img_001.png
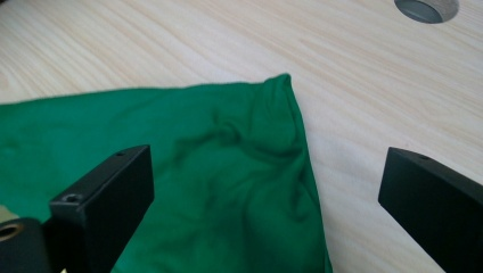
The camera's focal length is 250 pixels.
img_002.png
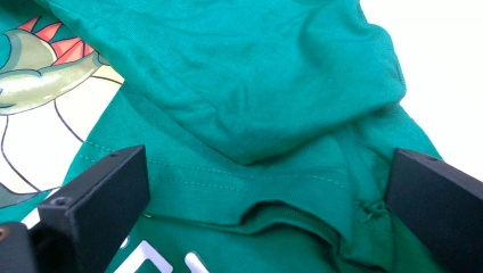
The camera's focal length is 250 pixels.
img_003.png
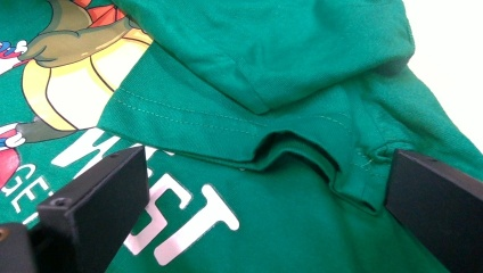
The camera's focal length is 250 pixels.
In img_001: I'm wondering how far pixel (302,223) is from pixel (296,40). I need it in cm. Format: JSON {"answer_cm": 13.5}
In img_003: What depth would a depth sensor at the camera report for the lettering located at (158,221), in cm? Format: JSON {"answer_cm": 8.0}
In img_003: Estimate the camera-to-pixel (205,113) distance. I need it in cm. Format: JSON {"answer_cm": 9.5}
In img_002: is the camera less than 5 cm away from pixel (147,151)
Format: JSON {"answer": false}
